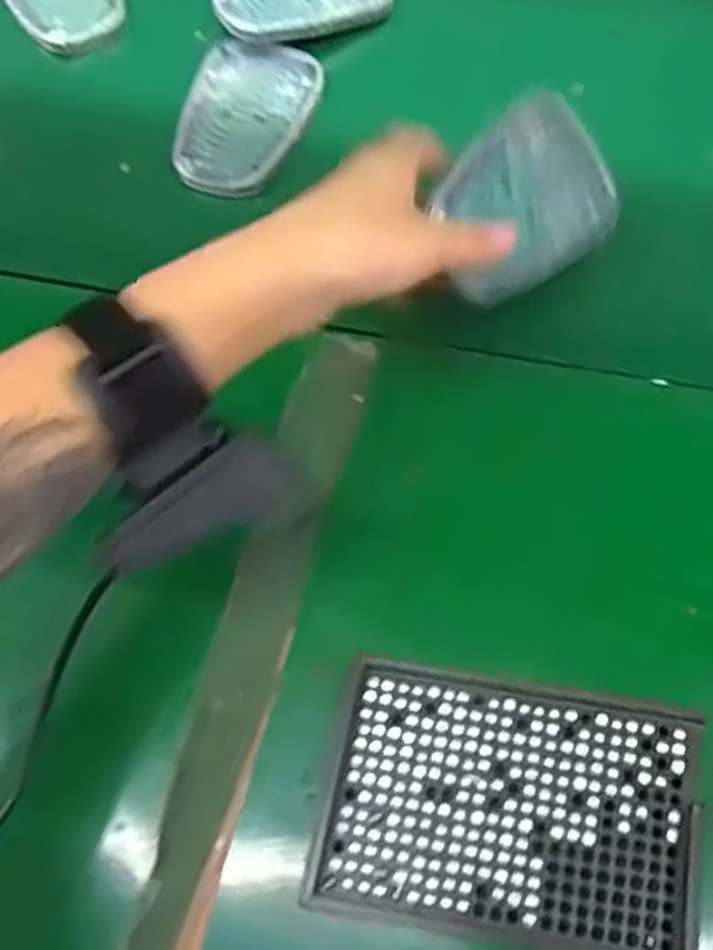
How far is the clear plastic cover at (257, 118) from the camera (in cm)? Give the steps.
Endpoints: (275, 45), (213, 196)
Physical span: about 9.1 cm
Span in the image = sqrt((275 - 213)^2 + (196 - 45)^2) = 163 px
Focal length: about 870 px
Distance from the camera = focal length * physical span / span in the image = 870 * 9.1 / 163 = 48.6 cm
